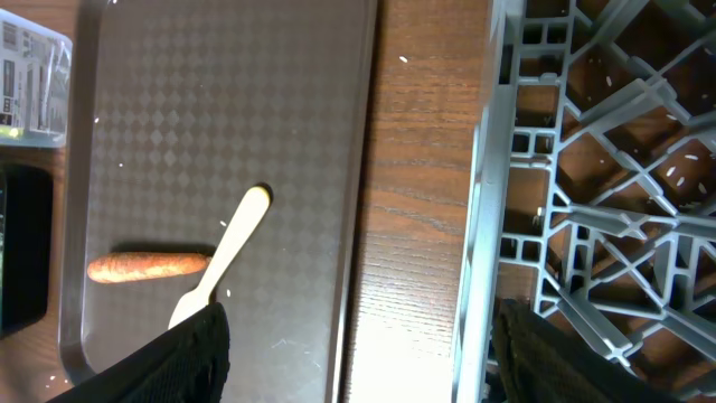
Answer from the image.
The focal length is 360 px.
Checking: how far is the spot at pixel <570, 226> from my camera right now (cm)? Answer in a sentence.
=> It's roughly 21.7 centimetres from the lens.
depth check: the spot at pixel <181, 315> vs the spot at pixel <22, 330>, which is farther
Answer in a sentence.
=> The spot at pixel <22, 330> is the farther one.
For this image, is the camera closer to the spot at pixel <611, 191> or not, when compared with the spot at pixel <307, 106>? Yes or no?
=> Yes.
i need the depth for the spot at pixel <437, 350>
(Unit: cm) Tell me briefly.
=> 25.9 centimetres.
